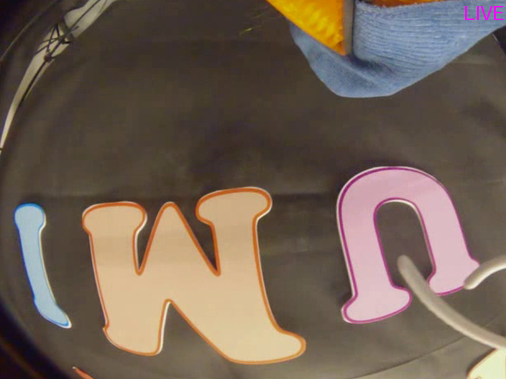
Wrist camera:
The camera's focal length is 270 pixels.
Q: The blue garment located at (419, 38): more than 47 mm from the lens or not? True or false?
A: true
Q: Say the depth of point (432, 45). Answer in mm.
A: about 76 mm
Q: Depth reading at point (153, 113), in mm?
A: about 437 mm
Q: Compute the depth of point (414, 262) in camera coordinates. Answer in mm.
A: about 370 mm
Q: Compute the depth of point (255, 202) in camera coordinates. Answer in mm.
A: about 392 mm
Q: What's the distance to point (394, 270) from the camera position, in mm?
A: about 367 mm
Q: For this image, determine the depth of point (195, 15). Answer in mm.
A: about 467 mm
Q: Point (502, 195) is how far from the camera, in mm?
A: about 363 mm
